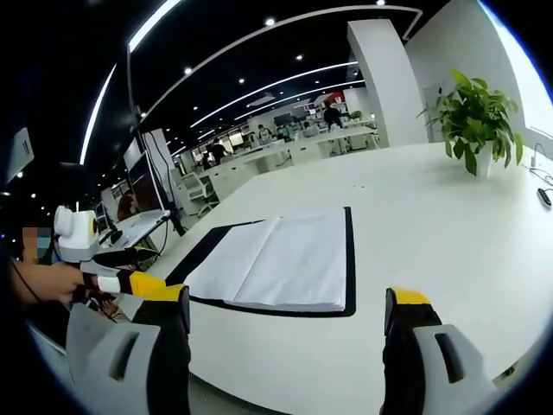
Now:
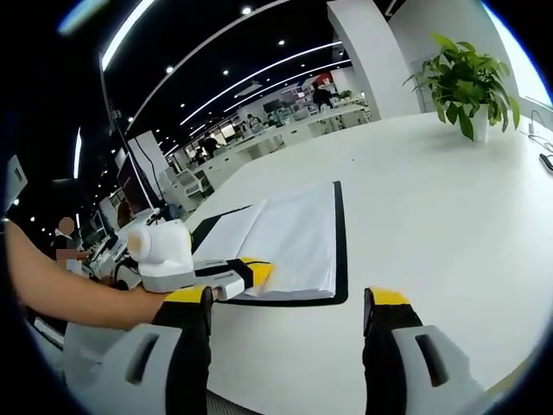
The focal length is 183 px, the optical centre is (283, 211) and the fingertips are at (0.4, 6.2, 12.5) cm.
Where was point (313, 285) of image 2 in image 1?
[325, 299]
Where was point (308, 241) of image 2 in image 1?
[320, 260]
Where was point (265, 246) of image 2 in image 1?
[279, 262]
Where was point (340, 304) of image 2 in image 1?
[348, 317]
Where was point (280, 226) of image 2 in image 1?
[293, 245]
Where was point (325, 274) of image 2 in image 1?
[336, 290]
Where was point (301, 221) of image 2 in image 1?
[314, 242]
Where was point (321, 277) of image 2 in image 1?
[333, 293]
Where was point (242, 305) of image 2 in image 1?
[255, 313]
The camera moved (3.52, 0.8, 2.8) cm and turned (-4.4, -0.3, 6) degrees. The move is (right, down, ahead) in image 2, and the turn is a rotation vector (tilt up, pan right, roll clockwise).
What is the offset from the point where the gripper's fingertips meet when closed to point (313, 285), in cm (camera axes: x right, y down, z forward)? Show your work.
In image 1: (325, 299)
Lens distortion: too large to triangulate
Depth: about 20.6 cm
Right of the camera: about 3.5 cm
Down from the camera: about 9.0 cm
Offset = (right, down, depth) - fingertips = (3.5, 9.0, 20.6) - (0.4, 6.2, 12.5) = (3.1, 2.8, 8.1) cm
Would closing now pinch that exact spot? no
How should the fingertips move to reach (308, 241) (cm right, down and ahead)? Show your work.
In image 1: (320, 260)
Lens distortion: too large to triangulate
Depth: about 28.7 cm
Right of the camera: about 3.8 cm
Down from the camera: about 4.9 cm
Offset = (right, down, depth) - fingertips = (3.8, 4.9, 28.7) - (0.4, 6.2, 12.5) = (3.4, -1.3, 16.2) cm
Would closing now pinch that exact spot? no
